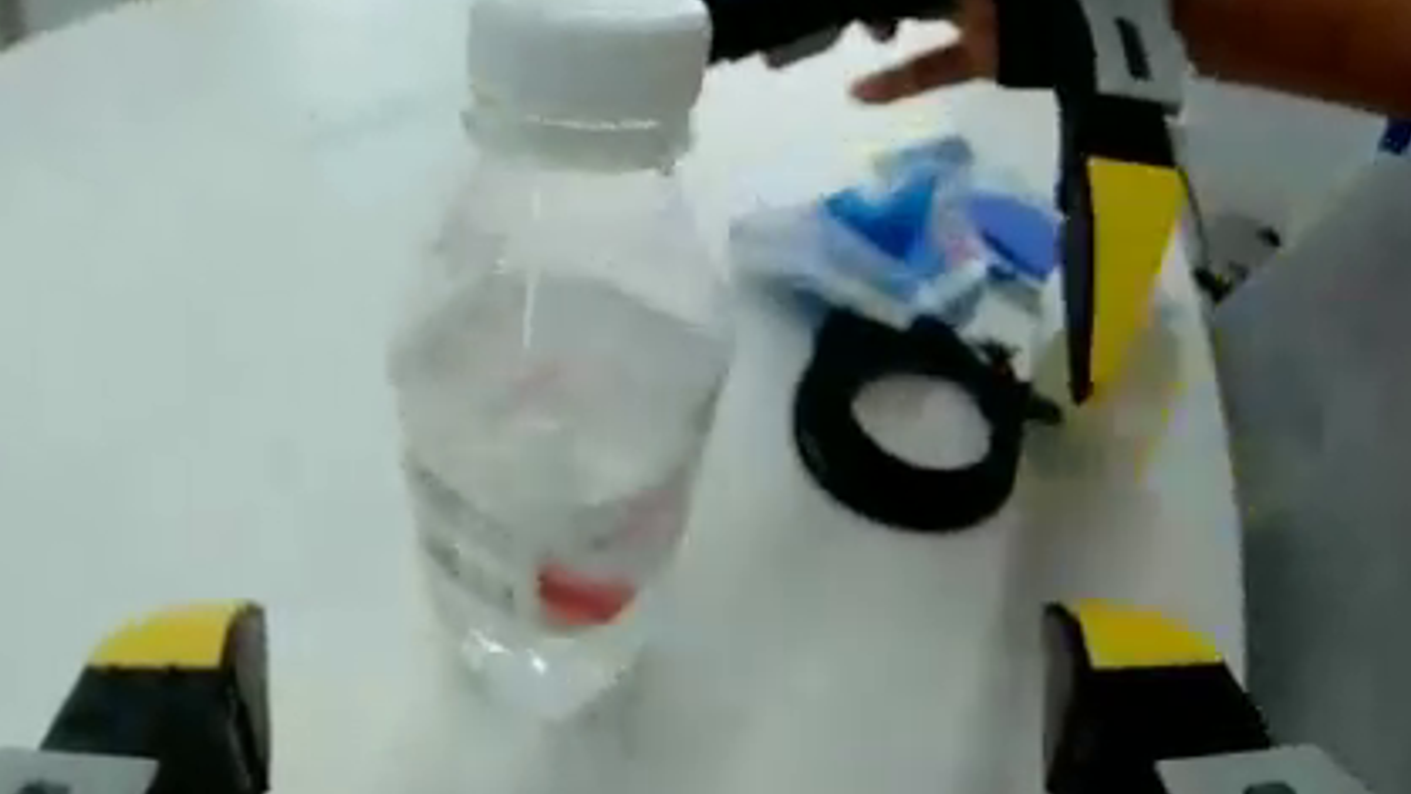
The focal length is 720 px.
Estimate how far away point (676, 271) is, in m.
0.104
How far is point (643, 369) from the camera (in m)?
0.103
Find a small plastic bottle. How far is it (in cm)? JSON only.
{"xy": [565, 346], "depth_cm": 9.6}
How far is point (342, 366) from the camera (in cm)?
27.0
